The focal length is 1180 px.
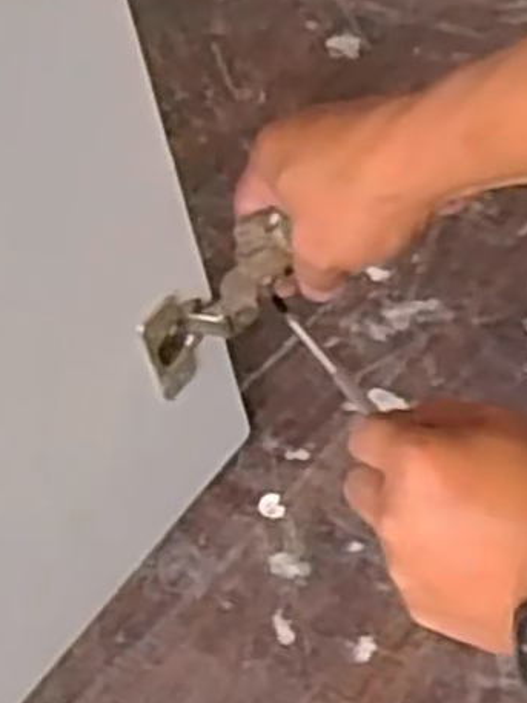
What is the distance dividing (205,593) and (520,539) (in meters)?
0.228

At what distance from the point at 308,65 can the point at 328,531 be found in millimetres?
322

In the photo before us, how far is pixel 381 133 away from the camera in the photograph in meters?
0.460

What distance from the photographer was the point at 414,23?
0.794 metres

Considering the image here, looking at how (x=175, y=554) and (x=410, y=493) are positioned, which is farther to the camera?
(x=175, y=554)

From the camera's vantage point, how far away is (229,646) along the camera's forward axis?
604 millimetres

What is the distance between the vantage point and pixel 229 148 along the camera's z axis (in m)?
0.751

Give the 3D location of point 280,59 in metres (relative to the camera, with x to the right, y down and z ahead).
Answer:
(0.011, -0.196, 0.785)

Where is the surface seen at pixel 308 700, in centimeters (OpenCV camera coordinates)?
(2.2, 17.2, 59.0)

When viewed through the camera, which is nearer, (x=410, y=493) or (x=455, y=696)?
(x=410, y=493)

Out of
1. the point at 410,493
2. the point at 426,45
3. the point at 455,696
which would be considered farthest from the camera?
the point at 426,45

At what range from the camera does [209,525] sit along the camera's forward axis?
0.634 meters

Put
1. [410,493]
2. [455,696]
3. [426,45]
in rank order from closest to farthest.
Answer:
1. [410,493]
2. [455,696]
3. [426,45]

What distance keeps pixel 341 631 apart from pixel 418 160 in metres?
0.266

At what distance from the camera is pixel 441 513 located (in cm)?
44.4

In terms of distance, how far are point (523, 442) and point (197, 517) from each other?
0.233m

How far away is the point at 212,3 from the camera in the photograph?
80.9 cm

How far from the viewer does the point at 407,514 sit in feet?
1.472

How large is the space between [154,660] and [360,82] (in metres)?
0.392

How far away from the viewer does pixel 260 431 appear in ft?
2.157

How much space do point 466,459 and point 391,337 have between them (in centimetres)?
24.8

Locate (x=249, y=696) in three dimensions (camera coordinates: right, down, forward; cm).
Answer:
(-0.7, 17.0, 59.2)
